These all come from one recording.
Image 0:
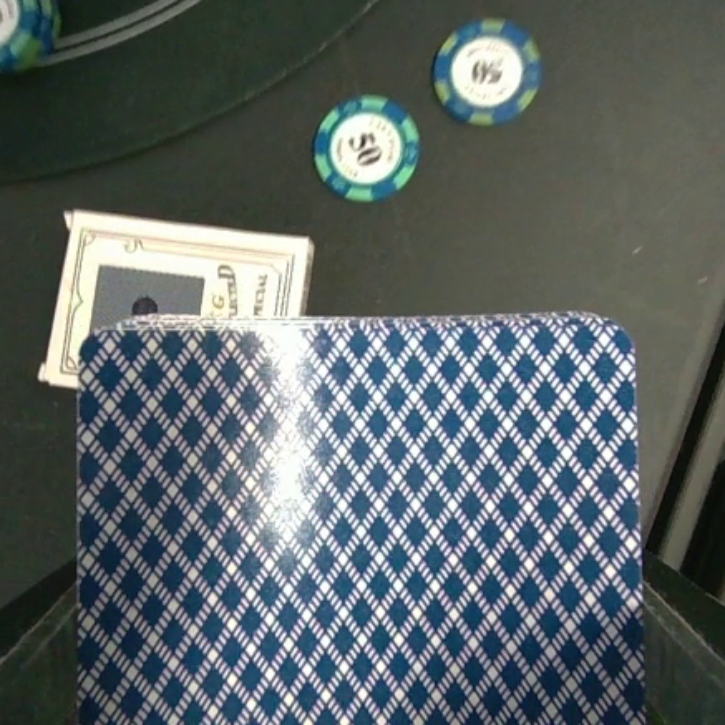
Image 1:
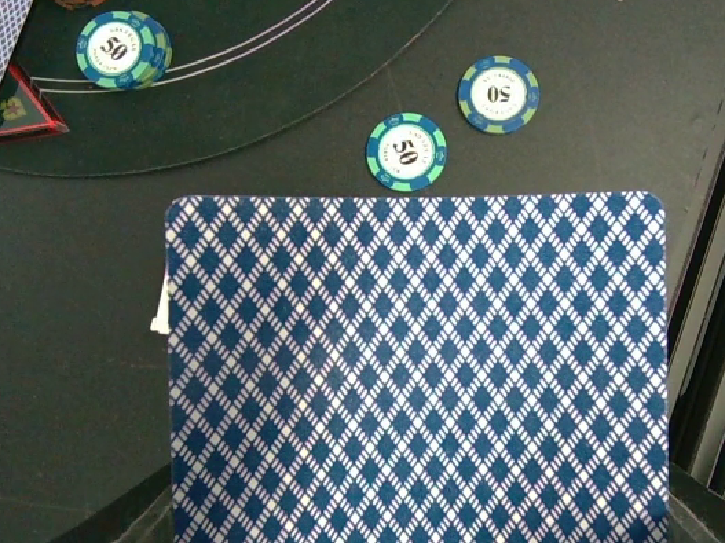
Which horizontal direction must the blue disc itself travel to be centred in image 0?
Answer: left
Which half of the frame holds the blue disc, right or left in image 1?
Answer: right
